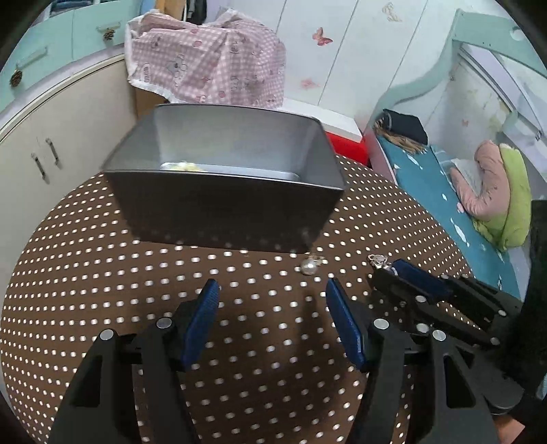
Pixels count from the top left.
### I'm wondering how far the point at <141, 181> is from the point at <123, 84>. Answer in inches.
34.9

### So how far is the point at <181, 296> from the point at <375, 155>? Answer in inches.
50.5

### checking depth order, the point at <123, 84> or the point at <181, 296> nearer the camera?
point at <181, 296>

### Could you figure out which of the point at <198, 237> and the point at <375, 155> is farther away?
point at <375, 155>

